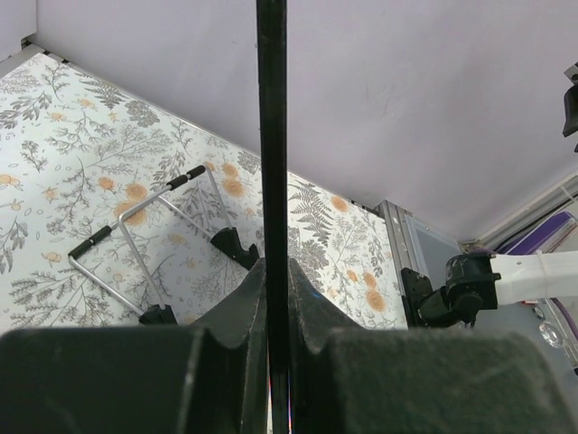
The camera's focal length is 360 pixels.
Query: Quick one: the spot at x=200, y=268 or the spot at x=46, y=293, which is farther out from the camera?
Result: The spot at x=200, y=268 sits farther back.
Query: Compute the norm of the vector from the spot at x=46, y=293 to the spot at x=466, y=177.
Result: Just about 77.1 centimetres.
Query: Compared with the spot at x=391, y=17, is the spot at x=466, y=177 farther from the camera?
Result: yes
Query: how far away is the spot at x=331, y=101 from the camera in this shot
Result: The depth is 65.0 centimetres.
